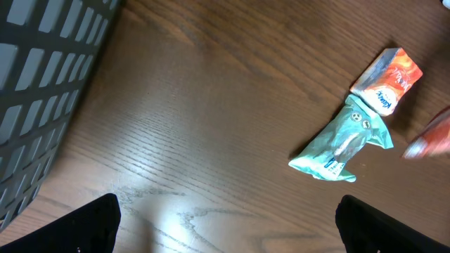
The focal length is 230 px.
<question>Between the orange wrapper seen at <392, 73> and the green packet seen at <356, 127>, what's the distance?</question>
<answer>It's about 79 mm.</answer>
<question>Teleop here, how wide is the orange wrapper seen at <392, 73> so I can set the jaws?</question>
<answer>Roughly 73 mm.</answer>
